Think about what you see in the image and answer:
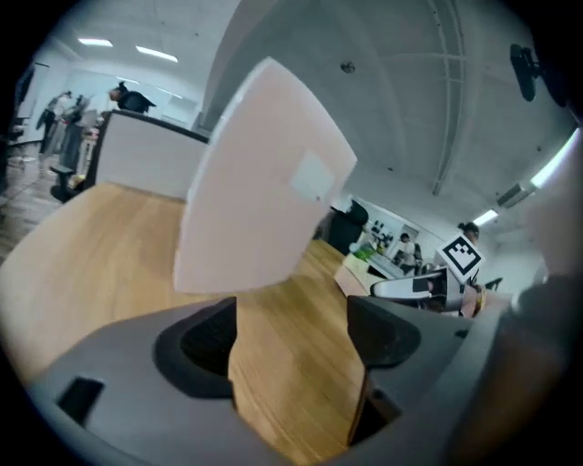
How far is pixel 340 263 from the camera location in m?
0.663

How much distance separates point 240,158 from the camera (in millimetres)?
134

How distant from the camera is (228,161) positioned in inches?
5.00

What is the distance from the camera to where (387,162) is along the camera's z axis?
3.722m

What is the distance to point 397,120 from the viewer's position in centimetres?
206.7

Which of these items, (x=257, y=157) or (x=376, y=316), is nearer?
(x=376, y=316)

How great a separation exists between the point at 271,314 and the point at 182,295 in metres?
0.146

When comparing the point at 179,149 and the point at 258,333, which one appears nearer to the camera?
the point at 258,333

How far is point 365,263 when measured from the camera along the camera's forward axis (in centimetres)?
60.3

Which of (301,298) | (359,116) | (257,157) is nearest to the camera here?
(257,157)

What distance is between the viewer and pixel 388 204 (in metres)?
4.611

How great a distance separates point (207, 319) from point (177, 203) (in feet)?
1.665

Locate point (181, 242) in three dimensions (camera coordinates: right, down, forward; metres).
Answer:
(-0.127, 0.014, 0.133)

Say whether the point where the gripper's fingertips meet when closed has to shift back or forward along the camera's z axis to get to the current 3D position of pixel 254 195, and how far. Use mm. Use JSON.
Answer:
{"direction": "forward", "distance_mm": 56}

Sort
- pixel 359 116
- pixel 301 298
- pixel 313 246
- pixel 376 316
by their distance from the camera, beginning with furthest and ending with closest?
pixel 359 116
pixel 313 246
pixel 301 298
pixel 376 316

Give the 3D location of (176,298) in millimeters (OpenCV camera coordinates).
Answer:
(-165, 97, 149)

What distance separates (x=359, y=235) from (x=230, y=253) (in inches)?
52.88

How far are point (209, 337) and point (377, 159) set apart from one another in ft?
17.693

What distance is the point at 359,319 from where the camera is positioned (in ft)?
0.285

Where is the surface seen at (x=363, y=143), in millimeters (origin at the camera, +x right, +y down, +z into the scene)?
(2159, -2678, 3522)

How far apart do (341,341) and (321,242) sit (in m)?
0.686

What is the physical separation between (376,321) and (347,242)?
1221mm

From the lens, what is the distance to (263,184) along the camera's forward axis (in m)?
0.166

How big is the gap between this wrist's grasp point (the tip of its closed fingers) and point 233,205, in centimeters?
12.3

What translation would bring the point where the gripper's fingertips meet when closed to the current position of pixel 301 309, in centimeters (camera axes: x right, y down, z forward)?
(0.9, 10.9, 14.6)

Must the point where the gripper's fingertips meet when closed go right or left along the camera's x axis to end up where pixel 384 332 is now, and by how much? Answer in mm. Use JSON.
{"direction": "right", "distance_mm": 45}
